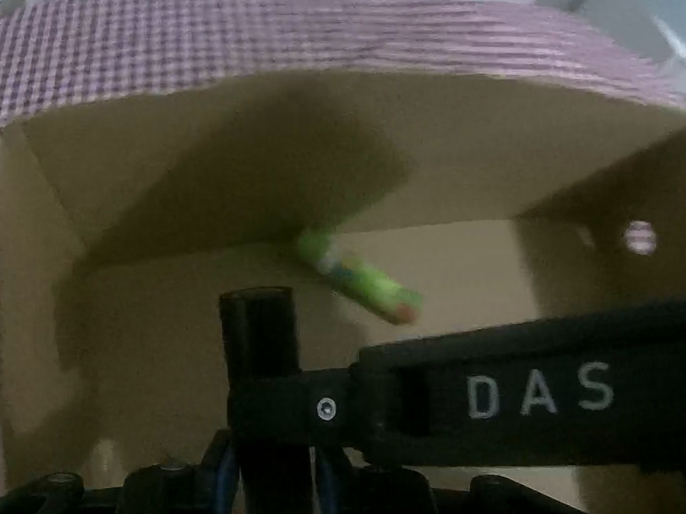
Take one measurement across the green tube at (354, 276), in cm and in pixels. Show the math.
Actual span ~ 6.6 cm
Edge pixels: (297, 236), (415, 319)
Span in pixels = sqrt((415 - 297)**2 + (319 - 236)**2) = 144 px
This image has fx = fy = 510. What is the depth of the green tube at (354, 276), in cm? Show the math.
Distance = focal length * actual span / span in pixels = 510 * 6.6 / 144 = 23.4 cm
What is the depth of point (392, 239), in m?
0.25
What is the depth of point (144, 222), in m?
0.20
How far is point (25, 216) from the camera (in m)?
0.15
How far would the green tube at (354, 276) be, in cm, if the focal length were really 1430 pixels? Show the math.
Distance = focal length * actual span / span in pixels = 1430 * 6.6 / 144 = 65.5 cm
